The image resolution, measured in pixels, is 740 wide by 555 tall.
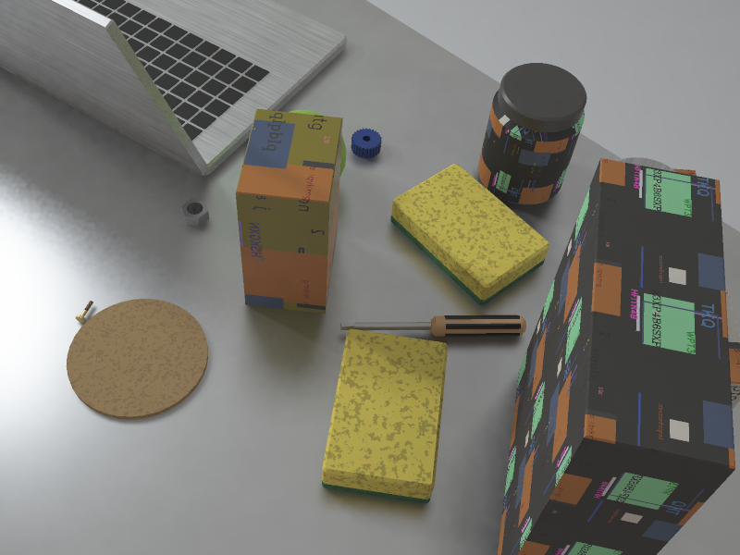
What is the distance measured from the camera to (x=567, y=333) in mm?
456

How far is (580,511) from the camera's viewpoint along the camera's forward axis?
0.42 metres

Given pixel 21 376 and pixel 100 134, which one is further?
pixel 100 134

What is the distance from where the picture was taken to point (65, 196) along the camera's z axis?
710 mm

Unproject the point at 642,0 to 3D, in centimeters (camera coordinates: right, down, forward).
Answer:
(60.1, -61.2, 194.0)

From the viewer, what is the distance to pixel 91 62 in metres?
0.62

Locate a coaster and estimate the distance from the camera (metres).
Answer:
[137, 359], 0.619 metres

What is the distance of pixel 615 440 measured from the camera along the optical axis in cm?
36.2

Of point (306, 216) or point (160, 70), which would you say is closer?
point (306, 216)

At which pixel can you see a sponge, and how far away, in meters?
(387,417), 0.578 meters

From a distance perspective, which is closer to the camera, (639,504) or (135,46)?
(639,504)

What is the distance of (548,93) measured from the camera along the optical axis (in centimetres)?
67.4

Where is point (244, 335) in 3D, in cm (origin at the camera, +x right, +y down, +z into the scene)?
(-9.1, 4.2, 64.1)

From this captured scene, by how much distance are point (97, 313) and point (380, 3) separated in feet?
4.58

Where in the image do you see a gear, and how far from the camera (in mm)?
(365, 143), 751 mm

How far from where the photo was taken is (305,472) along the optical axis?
58.0 centimetres

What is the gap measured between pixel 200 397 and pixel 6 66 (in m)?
0.38

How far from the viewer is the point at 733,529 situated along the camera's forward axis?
1.886 ft

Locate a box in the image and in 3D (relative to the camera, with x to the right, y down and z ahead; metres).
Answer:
(289, 209), at (-0.052, -0.044, 0.566)

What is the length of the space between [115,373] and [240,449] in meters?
0.10

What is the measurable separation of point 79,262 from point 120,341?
85mm
